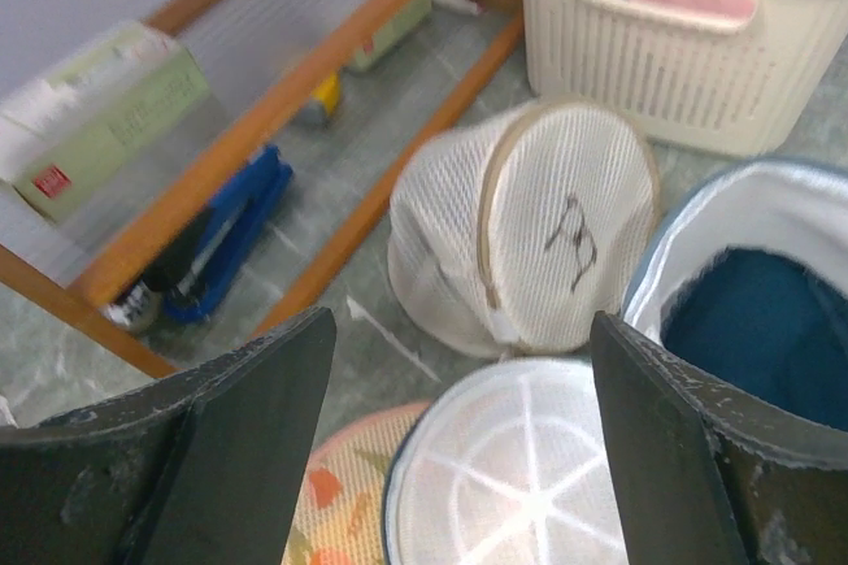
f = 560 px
Should the gripper move to the right or to the left in order to line up with the lid seen at (x=499, y=492)?
Right
Relative to the laundry bag seen at (x=525, y=195), how far left/right, up/down and forward/back is the lid seen at (x=499, y=492), using the camera's directions?
Left by 1.5 cm, down by 15.3 cm and back by 2.0 cm
